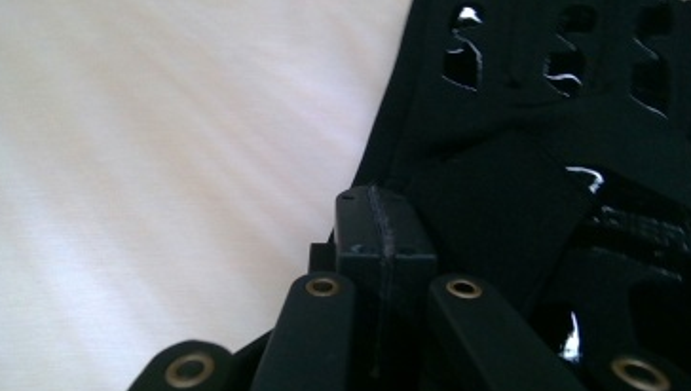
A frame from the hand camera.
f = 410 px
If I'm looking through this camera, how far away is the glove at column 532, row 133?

11.3 centimetres from the camera.

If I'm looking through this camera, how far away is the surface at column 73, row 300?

11.0 centimetres from the camera.

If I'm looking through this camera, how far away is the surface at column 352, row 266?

7.3 centimetres from the camera.

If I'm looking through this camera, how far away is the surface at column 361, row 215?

8.5 centimetres from the camera.

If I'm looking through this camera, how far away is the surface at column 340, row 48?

14.4 centimetres from the camera.

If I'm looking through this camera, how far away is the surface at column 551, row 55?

13.0 centimetres from the camera.

